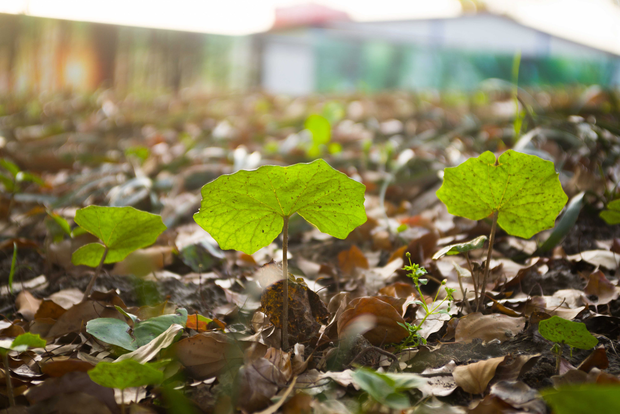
Tell me if the brown leaf with holes at (298, 308) would slide into a 2 cm opening without touching the sides. Nope.
Teleop here, how wide is the seedling at (274, 203) so I can set the jaws? I'd put it at 8 cm.
Range to the seedling at (274, 203)? It's about 24 cm away.
From the camera, how far is the brown leaf with holes at (298, 308)? I'd say 26 cm.
